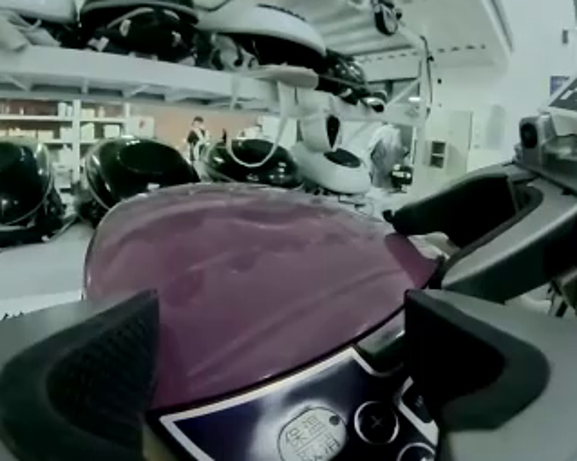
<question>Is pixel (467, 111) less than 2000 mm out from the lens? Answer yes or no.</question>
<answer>No</answer>
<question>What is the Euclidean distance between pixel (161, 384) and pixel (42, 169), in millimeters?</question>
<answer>871 mm</answer>
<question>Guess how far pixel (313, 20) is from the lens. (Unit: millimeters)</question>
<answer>1023 mm</answer>
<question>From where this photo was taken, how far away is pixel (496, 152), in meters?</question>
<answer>3.376 m</answer>
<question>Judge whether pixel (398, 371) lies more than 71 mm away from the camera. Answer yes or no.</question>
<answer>Yes</answer>
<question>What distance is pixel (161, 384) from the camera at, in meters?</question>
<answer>0.082 m</answer>
